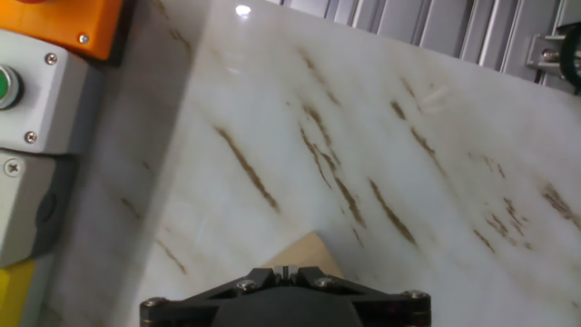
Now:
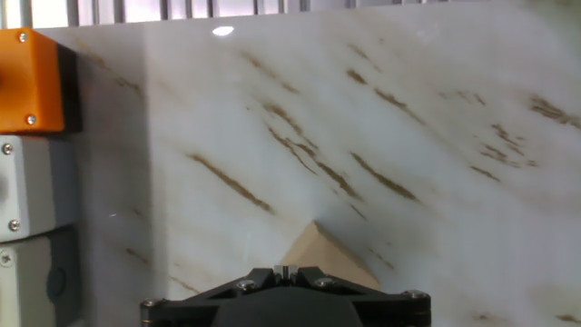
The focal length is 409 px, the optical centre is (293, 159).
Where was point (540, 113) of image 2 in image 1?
[549, 203]
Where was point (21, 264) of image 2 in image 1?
[25, 178]
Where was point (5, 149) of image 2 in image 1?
[49, 58]
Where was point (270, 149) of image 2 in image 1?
[295, 149]
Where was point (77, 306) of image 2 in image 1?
[53, 238]
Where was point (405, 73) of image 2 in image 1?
[443, 122]
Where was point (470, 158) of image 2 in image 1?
[475, 221]
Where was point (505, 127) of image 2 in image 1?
[514, 204]
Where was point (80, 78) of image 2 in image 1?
[136, 16]
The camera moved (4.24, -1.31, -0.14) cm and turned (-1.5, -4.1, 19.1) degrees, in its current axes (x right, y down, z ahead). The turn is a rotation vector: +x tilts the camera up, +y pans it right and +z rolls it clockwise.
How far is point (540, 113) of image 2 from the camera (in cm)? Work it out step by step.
In image 1: (549, 203)
Lens distortion: small
Without the rotation = (549, 203) rotated by (1.5, 4.1, -19.1) degrees = (590, 99)
Disparity in x = 590 − 540 = 50 px
Pixels from centre = 590 − 293 = 297 px
Depth = (focal length × move right − pixels from centre × move ahead) / disparity = (409 × 4.24 − 297 × (-0.14)) / 50 = (1734.16 − (-41.58)) / 50 = 1775.74 / 50 = 35.5 cm
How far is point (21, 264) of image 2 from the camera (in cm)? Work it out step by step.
In image 1: (25, 178)
Lens distortion: small
Without the rotation = (25, 178) rotated by (1.5, 4.1, -19.1) degrees = (83, 245)
Disparity in x = 83 − 21 = 62 px
Pixels from centre = 83 − 293 = -210 px
Depth = (focal length × move right − pixels from centre × move ahead) / disparity = (409 × 4.24 − (-210) × (-0.14)) / 62 = (1734.16 − 29.4) / 62 = 1704.76 / 62 = 27.5 cm
